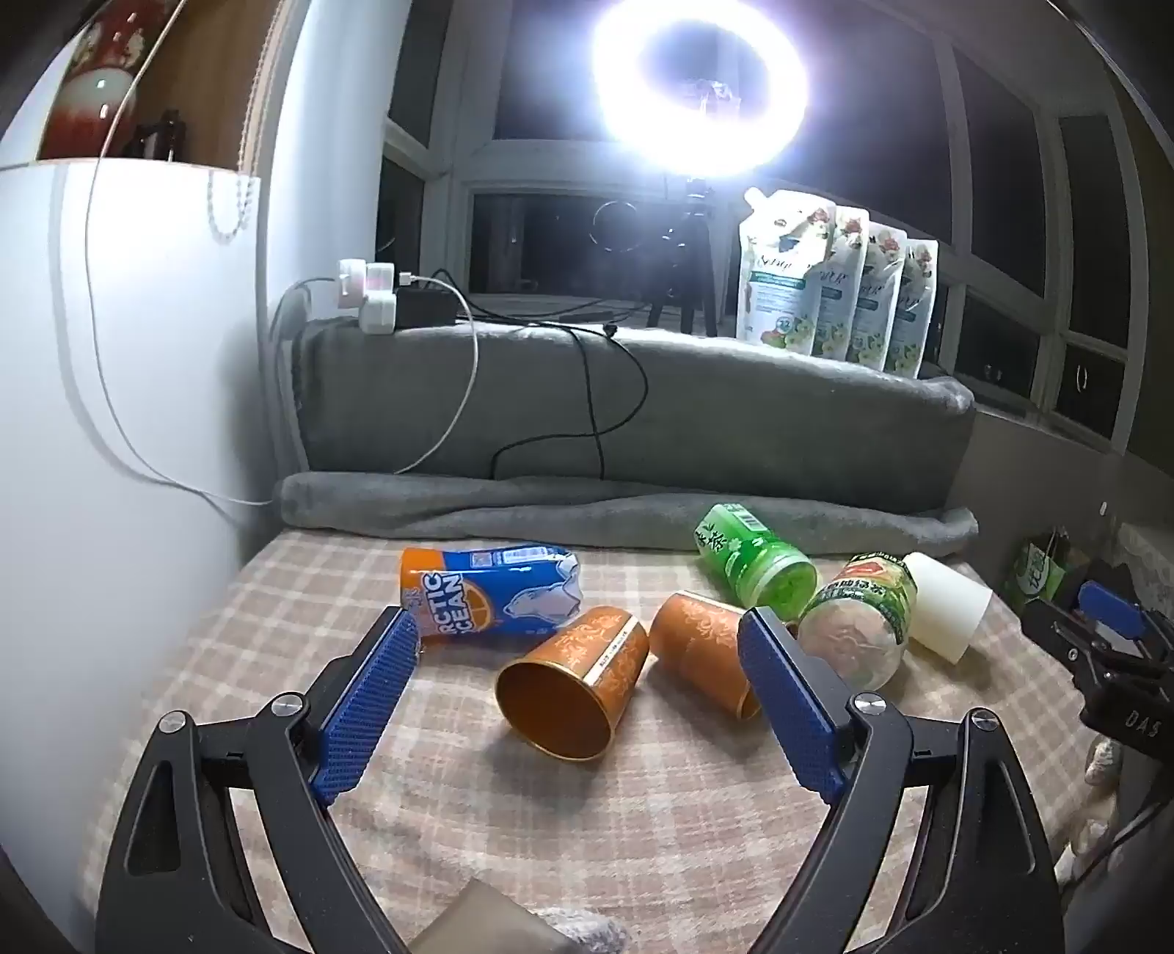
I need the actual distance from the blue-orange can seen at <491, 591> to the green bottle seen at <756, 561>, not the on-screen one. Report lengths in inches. 8.0 in
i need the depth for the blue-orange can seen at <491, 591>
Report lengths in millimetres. 291 mm
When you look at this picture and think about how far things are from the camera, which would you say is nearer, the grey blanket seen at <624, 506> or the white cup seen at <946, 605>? the white cup
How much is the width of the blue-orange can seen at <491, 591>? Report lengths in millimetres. 58 mm
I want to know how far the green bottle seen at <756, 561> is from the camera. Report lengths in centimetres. 33.6 cm
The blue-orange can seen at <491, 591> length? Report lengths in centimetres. 12.2 cm
